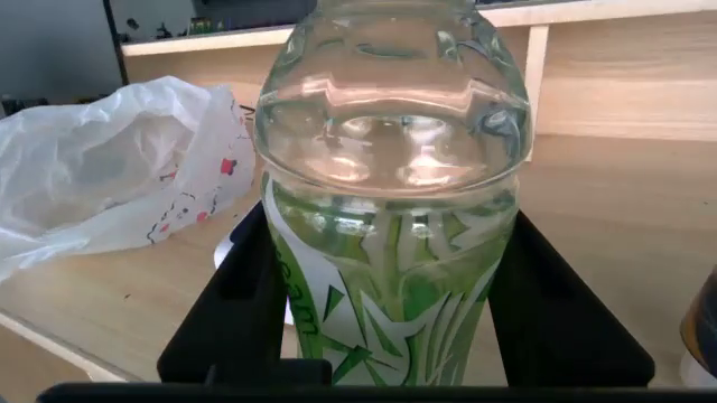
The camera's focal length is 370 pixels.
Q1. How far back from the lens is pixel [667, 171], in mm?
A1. about 420 mm

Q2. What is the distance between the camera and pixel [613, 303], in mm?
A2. about 277 mm

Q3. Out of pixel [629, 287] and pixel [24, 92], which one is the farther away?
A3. pixel [24, 92]

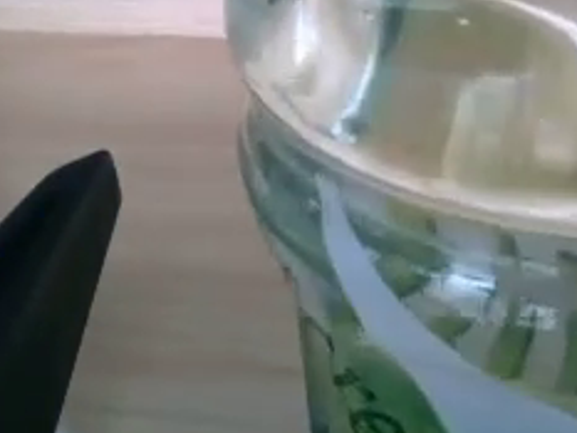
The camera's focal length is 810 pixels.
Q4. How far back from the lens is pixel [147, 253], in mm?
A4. about 354 mm

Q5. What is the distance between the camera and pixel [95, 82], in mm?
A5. about 501 mm

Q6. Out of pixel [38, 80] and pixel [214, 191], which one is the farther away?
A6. pixel [38, 80]

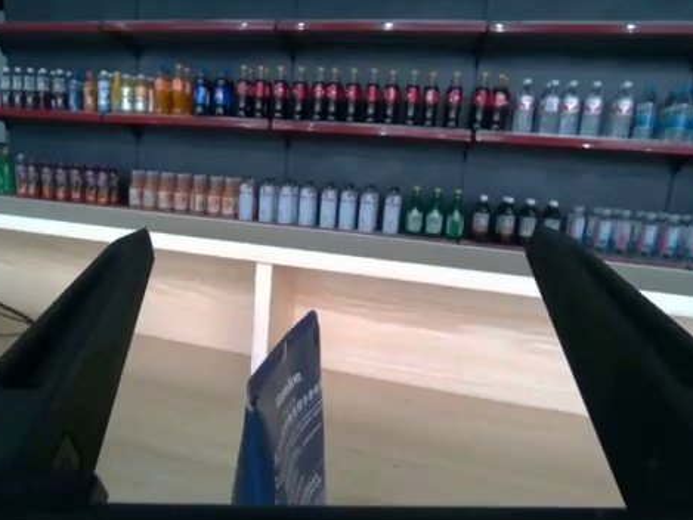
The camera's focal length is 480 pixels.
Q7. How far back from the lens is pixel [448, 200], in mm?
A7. about 2187 mm

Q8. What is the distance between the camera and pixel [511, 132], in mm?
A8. about 1869 mm

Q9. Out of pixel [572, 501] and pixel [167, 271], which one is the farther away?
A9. pixel [167, 271]

